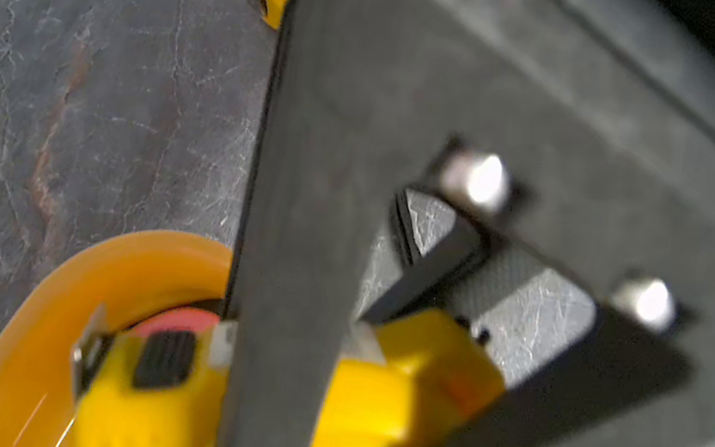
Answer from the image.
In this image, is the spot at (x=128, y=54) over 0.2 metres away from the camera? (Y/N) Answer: Y
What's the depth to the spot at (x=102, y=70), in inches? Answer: The spot at (x=102, y=70) sits about 10.6 inches away.
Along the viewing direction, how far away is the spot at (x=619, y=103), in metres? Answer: It's about 0.044 metres away.
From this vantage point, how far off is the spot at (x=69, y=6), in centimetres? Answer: 27.4 centimetres.
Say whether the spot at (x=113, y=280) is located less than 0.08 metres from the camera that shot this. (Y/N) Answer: N
